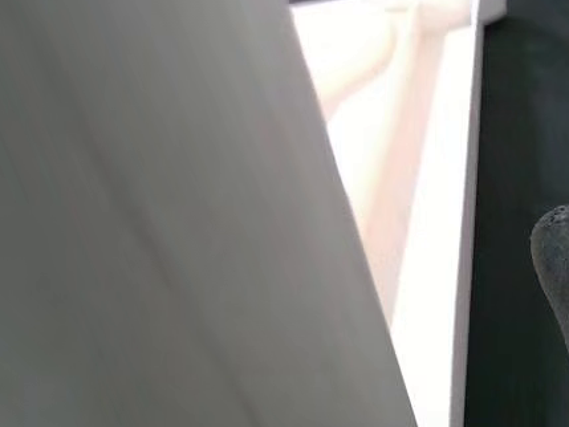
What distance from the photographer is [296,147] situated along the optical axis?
0.230 ft

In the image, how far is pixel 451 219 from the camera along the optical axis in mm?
254

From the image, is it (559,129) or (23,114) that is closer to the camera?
(23,114)

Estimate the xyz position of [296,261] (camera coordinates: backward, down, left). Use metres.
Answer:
(-0.072, 0.006, -0.002)

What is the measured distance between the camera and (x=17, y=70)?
4.8cm

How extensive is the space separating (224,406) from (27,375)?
2.2cm

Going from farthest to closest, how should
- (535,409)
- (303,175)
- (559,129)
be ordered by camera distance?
(559,129)
(535,409)
(303,175)

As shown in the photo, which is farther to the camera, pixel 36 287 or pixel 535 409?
pixel 535 409

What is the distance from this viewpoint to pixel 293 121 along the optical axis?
0.227 feet

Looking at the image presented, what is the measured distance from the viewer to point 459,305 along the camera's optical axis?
0.217m

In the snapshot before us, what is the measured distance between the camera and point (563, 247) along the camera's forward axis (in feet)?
0.283

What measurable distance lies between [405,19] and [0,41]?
481 millimetres

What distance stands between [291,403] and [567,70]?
405 mm

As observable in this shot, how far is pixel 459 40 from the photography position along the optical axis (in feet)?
1.460

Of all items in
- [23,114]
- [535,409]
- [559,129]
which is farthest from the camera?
[559,129]

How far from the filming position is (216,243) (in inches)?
2.42

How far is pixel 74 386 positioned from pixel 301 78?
0.045 meters

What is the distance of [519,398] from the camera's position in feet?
0.638

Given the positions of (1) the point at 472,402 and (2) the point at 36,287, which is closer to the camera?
(2) the point at 36,287

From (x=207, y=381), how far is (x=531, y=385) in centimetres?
17.2

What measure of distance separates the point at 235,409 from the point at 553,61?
43.0 centimetres

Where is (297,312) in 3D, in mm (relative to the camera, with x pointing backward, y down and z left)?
(-73, 13, -2)

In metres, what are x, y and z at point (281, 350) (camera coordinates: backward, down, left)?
(-0.071, 0.018, 0.000)
